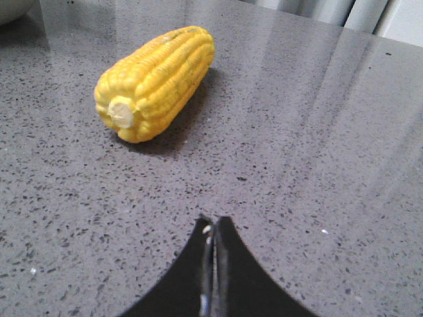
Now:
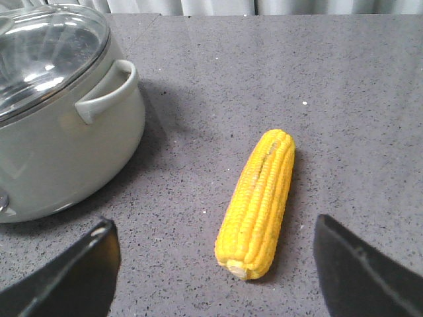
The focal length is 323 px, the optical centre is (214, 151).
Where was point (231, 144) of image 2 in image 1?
hidden
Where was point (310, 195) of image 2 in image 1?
[222, 100]
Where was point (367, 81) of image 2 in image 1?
[287, 46]
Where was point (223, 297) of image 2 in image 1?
[92, 159]
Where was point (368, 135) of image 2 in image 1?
[285, 75]
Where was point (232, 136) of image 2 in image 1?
hidden
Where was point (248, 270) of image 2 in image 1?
[136, 114]
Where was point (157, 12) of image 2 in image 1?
out of view
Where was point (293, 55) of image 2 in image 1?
[220, 16]
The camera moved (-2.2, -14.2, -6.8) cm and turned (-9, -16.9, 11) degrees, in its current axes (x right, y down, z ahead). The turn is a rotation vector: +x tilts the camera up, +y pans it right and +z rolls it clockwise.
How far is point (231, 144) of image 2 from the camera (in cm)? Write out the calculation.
In image 1: hidden, so can't triangulate
Estimated depth ≈ 39.7 cm
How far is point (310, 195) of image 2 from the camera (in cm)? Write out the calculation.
In image 1: (222, 100)
Lens distortion: small
Without the rotation = (222, 100) rotated by (9, 16.9, -11) degrees = (307, 32)
Disparity in y = 32 - 195 = -163 px
Pixels from centre = 32 - 151 = -119 px
Depth = (focal length × move down - pixels from centre × move ahead) / disparity = (323 × (-14.2) - (-119) × (-6.8)) / (-163) = (-4586.6 - 809.2) / (-163) = -5395.8 / (-163) = 33.1 cm
